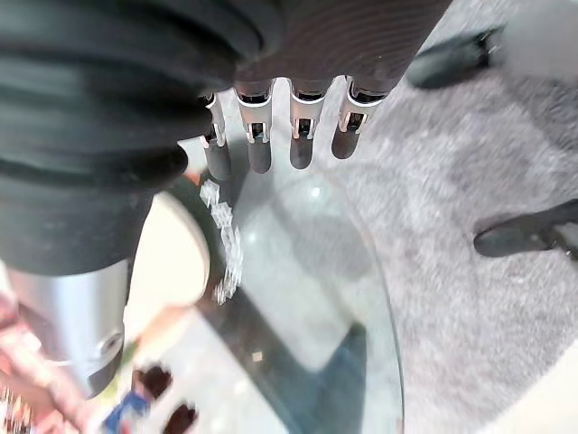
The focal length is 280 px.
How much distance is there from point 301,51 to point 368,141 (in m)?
0.579

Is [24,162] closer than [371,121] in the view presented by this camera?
Yes

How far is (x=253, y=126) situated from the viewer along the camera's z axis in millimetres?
142

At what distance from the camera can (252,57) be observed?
0.199ft

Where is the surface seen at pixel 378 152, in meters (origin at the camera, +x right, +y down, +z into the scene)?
(0.216, -0.163, 0.595)

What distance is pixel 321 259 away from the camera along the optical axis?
77.3 cm

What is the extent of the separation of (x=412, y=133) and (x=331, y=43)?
574 millimetres

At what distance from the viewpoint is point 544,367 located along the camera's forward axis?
0.650m

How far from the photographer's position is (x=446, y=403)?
805 millimetres

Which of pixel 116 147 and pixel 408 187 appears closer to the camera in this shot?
pixel 116 147

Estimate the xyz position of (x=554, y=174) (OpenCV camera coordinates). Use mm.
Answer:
(492, -100, 498)

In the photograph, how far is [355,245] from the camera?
2.344 feet

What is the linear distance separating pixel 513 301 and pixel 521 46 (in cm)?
51.7

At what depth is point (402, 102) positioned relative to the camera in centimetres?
54.1

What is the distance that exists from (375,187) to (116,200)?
638mm

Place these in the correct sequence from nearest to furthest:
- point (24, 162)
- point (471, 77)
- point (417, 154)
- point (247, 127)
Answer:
point (24, 162)
point (247, 127)
point (471, 77)
point (417, 154)

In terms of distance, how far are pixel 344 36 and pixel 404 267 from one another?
2.311ft

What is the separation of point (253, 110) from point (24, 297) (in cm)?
10.6

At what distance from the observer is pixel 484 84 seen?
48.7cm

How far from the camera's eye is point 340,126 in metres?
0.140

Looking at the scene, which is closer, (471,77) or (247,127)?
(247,127)

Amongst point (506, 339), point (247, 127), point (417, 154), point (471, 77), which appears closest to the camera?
point (247, 127)

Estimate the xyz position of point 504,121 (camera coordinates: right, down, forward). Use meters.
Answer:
(0.399, -0.190, 0.496)
